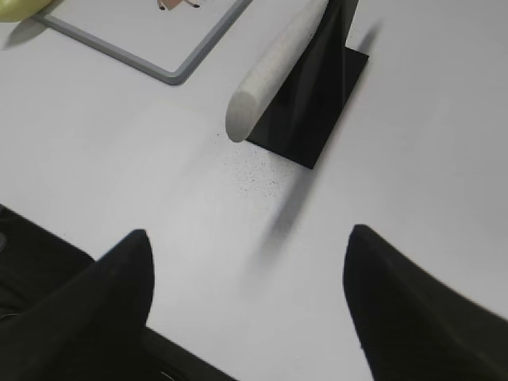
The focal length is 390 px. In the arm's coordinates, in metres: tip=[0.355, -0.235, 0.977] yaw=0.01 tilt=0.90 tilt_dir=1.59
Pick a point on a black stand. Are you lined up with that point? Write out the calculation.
Black stand: pixel (313, 120)
Going straight down, the gripper lands at: (252, 328)
Offset right in the image: about 0.062 m
Offset up in the image: about 0.189 m
Image right, in the arm's axes = (cos(yaw), sin(yaw)) = (cos(0.01), sin(0.01)) = (1.000, 0.010)
Image up, in the arm's axes = (-sin(yaw), cos(yaw)) = (-0.010, 1.000)
Move = offset right * image right + offset up * image up = 0.062 * (1.000, 0.010) + 0.189 * (-0.010, 1.000) = (0.060, 0.190) m
Target = tip + move = (0.355, -0.235) + (0.060, 0.190) = (0.415, -0.045) m
Distance to move = sqrt(0.060^2 + 0.190^2) = 0.199 m
Lined up (within 0.02 m)? 0.199 >= 0.02, so no
